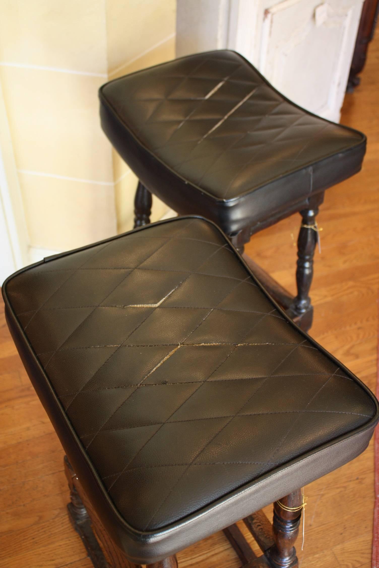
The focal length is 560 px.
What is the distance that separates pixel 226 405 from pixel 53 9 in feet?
3.29

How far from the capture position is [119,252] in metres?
0.82

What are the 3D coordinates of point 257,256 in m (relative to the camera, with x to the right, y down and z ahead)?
(0.22, -0.09, 1.80)

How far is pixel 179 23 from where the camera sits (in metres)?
1.62

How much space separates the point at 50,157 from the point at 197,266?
2.72ft

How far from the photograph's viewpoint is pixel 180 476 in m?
0.56

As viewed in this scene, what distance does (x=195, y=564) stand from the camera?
3.49 feet

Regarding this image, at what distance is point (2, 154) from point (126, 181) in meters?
0.33

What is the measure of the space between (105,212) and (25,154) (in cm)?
26

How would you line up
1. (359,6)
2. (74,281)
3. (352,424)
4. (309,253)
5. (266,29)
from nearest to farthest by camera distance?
1. (352,424)
2. (74,281)
3. (309,253)
4. (266,29)
5. (359,6)

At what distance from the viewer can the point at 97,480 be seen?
22.7 inches

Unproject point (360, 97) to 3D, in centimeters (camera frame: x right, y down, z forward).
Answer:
(83, -91, 272)

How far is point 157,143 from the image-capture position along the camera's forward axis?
1.01 metres

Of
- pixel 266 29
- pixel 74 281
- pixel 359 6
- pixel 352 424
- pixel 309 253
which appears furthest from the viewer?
pixel 359 6

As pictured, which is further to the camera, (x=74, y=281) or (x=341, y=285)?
(x=341, y=285)

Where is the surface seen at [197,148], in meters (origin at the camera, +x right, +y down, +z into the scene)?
(0.01, -0.24, 0.99)

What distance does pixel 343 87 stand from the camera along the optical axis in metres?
2.23

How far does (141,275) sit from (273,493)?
34cm

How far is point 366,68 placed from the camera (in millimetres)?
3021

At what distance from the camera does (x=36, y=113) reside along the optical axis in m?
1.40

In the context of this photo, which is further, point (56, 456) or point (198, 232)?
point (56, 456)

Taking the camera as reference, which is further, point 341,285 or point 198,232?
point 341,285

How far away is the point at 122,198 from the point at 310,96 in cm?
95
